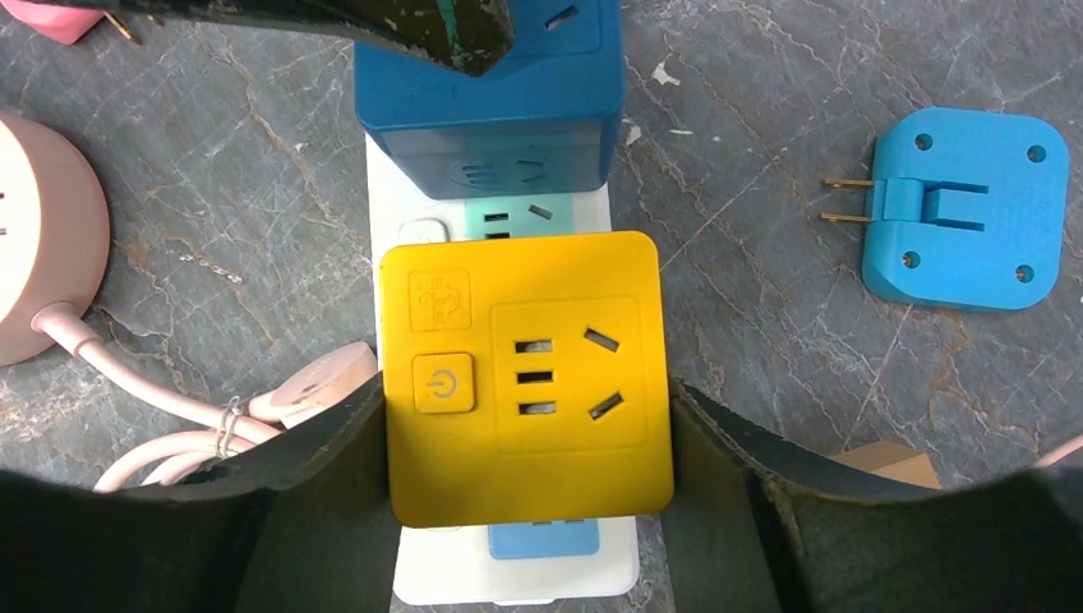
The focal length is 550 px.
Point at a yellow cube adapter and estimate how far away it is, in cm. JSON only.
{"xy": [524, 341], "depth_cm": 11.4}
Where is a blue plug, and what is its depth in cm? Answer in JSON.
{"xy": [968, 185], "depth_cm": 18.1}
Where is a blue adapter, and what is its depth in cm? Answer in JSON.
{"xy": [506, 133], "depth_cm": 12.4}
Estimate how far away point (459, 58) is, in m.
0.104
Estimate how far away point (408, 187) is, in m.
0.179
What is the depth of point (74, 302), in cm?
20.8
